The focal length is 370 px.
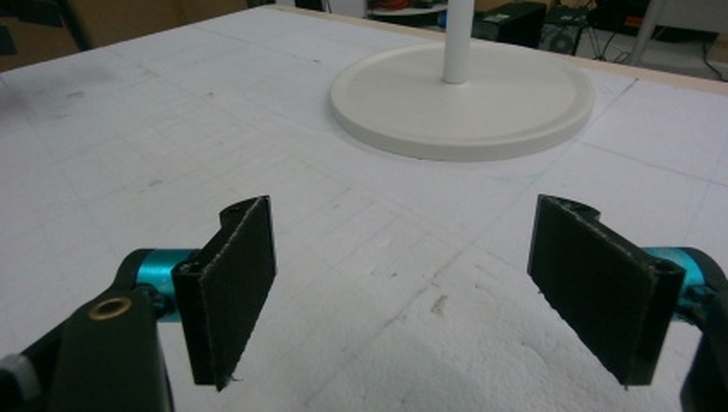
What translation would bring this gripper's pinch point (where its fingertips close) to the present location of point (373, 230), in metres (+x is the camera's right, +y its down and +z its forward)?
(-0.004, 0.007, 0.082)

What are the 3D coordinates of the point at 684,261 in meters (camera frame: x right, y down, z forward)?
(0.063, 0.011, 0.073)

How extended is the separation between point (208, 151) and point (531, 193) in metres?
0.220

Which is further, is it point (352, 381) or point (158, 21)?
point (158, 21)

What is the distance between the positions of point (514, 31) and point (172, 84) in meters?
1.533

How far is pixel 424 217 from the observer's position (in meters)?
0.200

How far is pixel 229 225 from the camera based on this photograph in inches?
3.24

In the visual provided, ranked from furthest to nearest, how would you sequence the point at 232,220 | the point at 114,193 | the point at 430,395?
the point at 114,193 → the point at 430,395 → the point at 232,220

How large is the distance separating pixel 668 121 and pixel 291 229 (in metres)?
0.265

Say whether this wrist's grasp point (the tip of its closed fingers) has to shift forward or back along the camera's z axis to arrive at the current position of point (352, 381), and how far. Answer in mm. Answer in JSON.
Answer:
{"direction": "forward", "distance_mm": 22}

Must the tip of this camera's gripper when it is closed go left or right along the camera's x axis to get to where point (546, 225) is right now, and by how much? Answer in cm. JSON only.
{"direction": "right", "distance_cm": 3.9}

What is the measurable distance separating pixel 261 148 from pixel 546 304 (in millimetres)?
206

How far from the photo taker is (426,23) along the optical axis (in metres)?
2.640

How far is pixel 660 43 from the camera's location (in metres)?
2.125

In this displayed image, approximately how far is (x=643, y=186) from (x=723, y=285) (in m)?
0.164

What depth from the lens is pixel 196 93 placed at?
14.37 inches

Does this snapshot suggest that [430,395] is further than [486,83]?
No

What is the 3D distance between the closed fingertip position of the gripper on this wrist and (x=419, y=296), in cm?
6.0

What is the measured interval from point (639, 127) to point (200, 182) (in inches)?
11.64

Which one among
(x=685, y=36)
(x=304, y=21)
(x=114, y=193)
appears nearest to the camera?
(x=114, y=193)

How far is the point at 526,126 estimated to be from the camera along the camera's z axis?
241 mm

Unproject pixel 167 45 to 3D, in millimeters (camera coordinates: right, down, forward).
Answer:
(-270, -220, 510)

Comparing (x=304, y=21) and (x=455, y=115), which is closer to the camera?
(x=455, y=115)

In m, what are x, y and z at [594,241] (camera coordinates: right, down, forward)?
(0.049, 0.008, 0.078)

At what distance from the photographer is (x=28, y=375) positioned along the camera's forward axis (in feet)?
0.191

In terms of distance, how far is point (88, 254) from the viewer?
0.644 ft

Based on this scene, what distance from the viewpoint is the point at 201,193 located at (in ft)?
0.764
